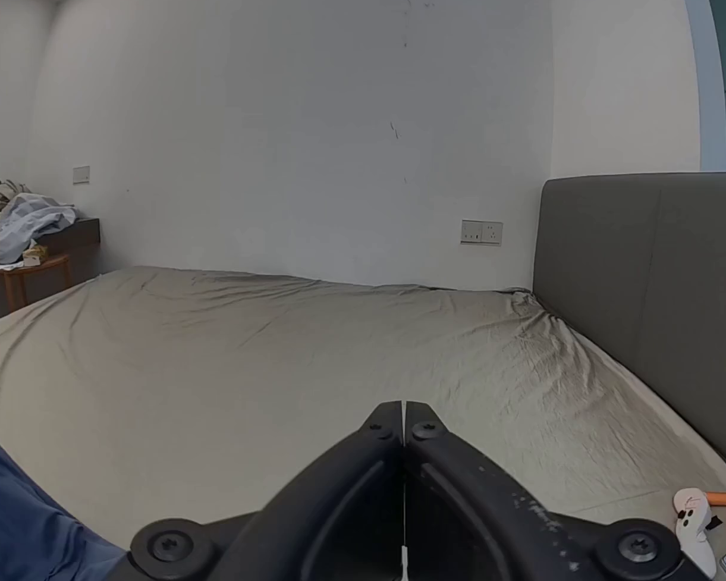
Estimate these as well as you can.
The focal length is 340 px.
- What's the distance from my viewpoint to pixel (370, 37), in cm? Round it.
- around 114 centimetres
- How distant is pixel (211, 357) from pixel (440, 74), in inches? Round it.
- around 51 inches
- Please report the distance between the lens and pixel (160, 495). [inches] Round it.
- around 15 inches
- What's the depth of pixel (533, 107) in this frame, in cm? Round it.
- around 114 centimetres
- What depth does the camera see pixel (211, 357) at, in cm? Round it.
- around 76 centimetres
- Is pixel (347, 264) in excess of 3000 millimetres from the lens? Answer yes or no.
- no
